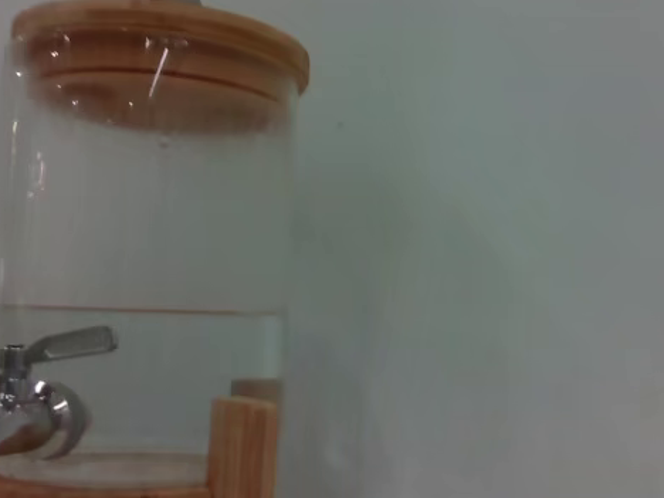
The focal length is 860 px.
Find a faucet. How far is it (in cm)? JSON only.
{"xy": [37, 416], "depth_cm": 36.2}
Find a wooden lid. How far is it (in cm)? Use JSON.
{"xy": [251, 37], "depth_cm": 42.1}
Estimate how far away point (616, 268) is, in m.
0.50
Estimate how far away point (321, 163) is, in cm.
57.9
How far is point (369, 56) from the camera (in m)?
0.57
